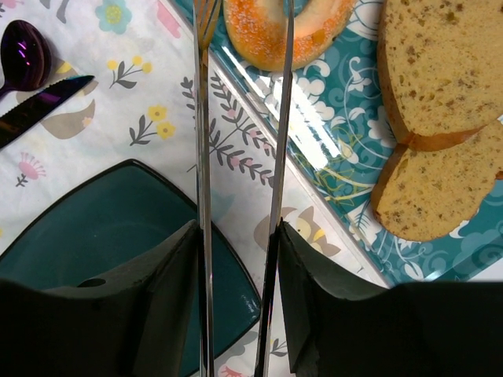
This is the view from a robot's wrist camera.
Prompt: To centre the teal floral tray @ (x=343, y=141) in the photo, should the camera be panned right or left?
Response: right

Prompt: If this image were projected onto a see-through screen, is the teal floral tray @ (x=343, y=141) on the right or left for viewers behind the screen?
Response: left

Prompt: Moving the bread @ (x=441, y=46) which way, left or right, would make it less off-centre in the picture?
Response: left

Prompt: From the camera's view, which way should the gripper move to get away from the bread @ (x=441, y=46): right or left?
Response: left

